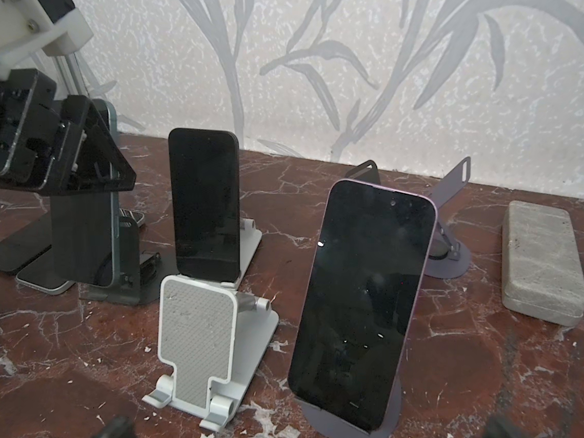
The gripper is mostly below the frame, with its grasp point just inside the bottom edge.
<question>In this image, how far are the gripper's fingertips from the white folding stand located at [216, 322]?</question>
<answer>Approximately 0.168 m.</answer>
<question>Sideways distance, fingertips to the grey stone block located at [544, 287]?</question>
<answer>Right by 0.225 m.</answer>
<question>By how much, and which way, is the black phone located at [376, 230] off to the side of the gripper?</question>
<answer>Right by 0.043 m.</answer>
<question>How far in front of the tool tip does the grey stone block located at [544, 287] sit along the approach axis, ignoring sideways offset?</question>
<answer>Approximately 0.212 m.</answer>
